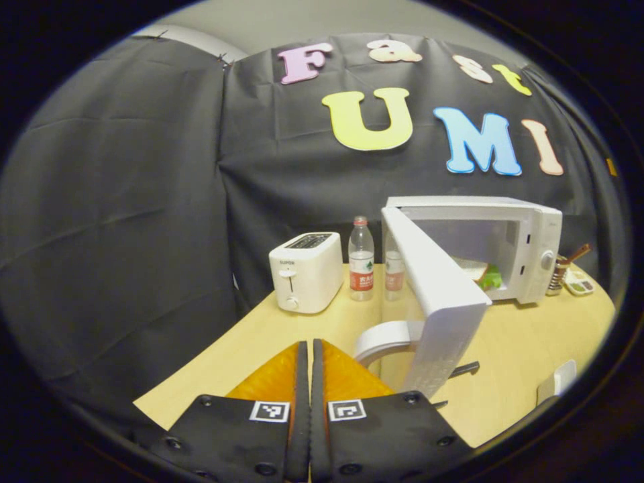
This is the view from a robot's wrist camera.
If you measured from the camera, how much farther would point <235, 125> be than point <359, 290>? Around 21.9 cm, I think.
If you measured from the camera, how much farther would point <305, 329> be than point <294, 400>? Around 38.9 cm, I think.
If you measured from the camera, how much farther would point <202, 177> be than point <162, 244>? Around 15.8 cm, I think.
